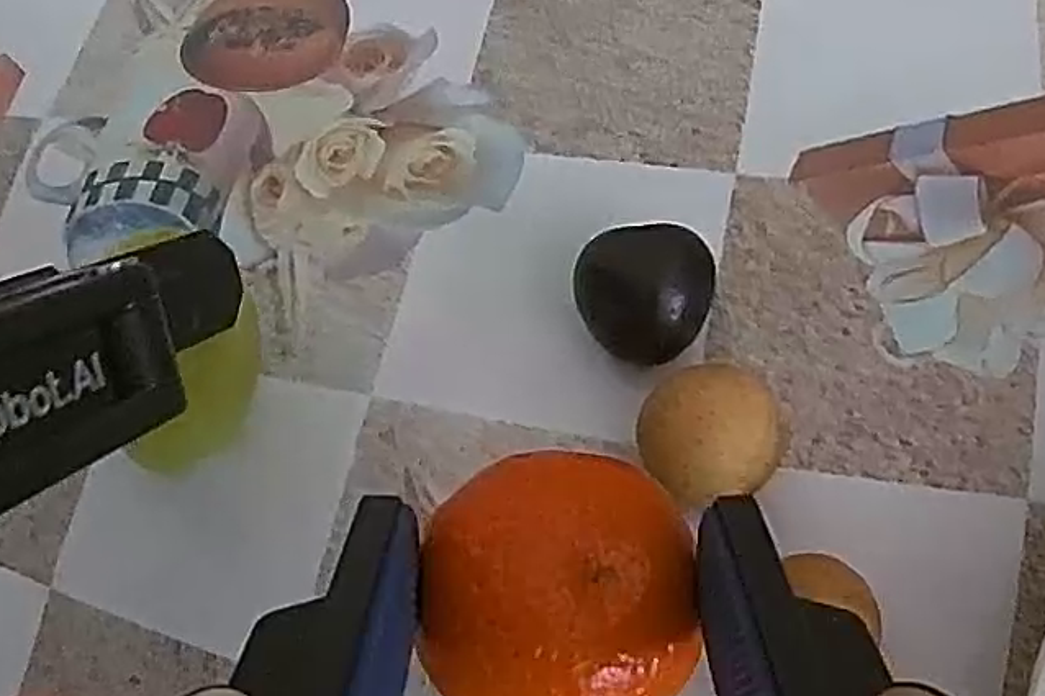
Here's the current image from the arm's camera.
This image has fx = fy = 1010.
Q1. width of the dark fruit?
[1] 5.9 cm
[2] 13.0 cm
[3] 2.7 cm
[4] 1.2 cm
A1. 3

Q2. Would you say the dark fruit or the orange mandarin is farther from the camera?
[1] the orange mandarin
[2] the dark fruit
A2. 2

